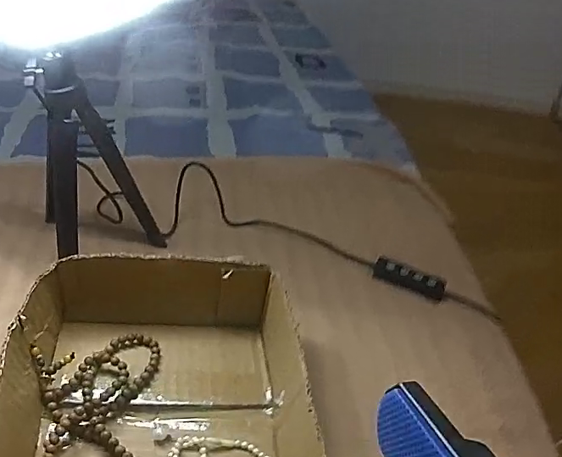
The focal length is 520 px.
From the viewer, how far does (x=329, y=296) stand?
0.45 metres

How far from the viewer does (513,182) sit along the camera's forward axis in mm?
1414

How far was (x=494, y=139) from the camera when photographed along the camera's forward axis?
1.63 m

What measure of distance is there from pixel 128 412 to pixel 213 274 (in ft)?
0.38

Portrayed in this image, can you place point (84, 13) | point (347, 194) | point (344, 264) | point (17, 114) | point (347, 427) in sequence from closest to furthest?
point (84, 13) < point (347, 427) < point (344, 264) < point (347, 194) < point (17, 114)

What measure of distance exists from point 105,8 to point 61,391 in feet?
0.83

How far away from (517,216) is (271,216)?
97.3 cm

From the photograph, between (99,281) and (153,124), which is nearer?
(99,281)

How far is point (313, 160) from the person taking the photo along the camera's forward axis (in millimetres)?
639

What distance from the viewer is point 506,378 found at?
39.9 cm

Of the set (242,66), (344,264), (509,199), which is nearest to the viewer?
(344,264)

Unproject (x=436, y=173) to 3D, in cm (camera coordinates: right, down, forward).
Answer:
(43.2, -14.7, 139.2)

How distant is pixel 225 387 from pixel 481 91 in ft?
5.92

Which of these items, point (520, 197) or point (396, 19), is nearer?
point (520, 197)

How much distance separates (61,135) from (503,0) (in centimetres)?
176.5

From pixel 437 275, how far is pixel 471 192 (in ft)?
3.05

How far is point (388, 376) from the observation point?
1.271ft

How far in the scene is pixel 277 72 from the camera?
0.93 metres

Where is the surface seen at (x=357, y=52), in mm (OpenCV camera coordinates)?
(277, -583, 1690)

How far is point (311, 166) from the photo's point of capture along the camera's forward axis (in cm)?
62.5

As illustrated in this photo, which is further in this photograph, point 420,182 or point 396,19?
point 396,19

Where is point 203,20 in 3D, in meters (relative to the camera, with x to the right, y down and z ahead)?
(-0.165, -0.488, 1.149)

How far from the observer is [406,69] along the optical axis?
1.76m
